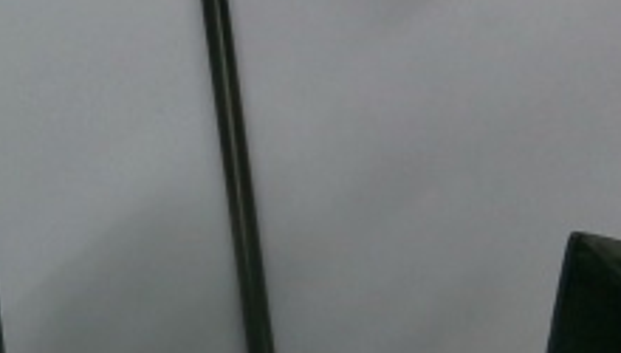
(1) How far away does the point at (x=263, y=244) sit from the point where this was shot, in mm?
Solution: 136
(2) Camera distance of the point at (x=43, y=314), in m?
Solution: 0.126
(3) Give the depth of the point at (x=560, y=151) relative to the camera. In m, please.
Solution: 0.150
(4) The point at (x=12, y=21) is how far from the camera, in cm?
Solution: 12.9
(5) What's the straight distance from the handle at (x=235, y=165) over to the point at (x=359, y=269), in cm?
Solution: 3.6
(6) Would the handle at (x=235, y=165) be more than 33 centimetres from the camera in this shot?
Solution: no
